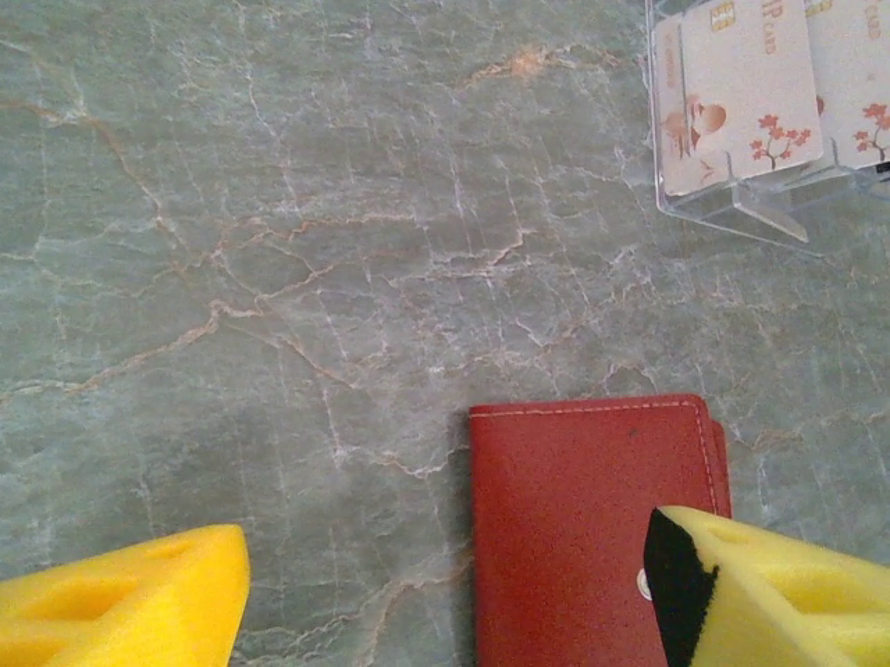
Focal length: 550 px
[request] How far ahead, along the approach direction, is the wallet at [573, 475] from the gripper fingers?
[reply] 2.2 in
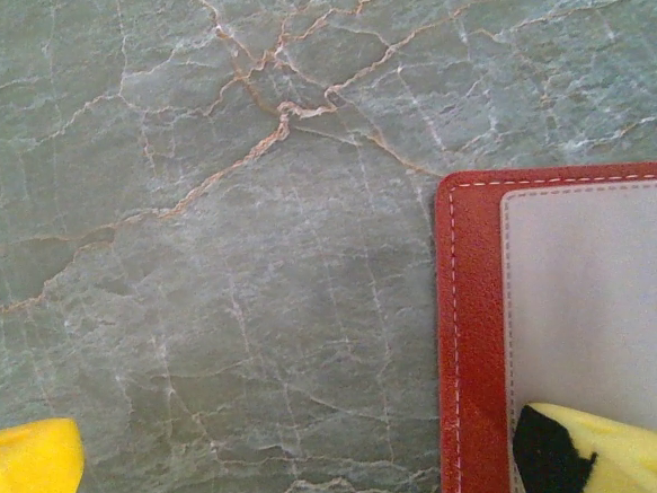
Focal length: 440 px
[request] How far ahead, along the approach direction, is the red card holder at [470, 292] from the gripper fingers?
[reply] 0.8 in
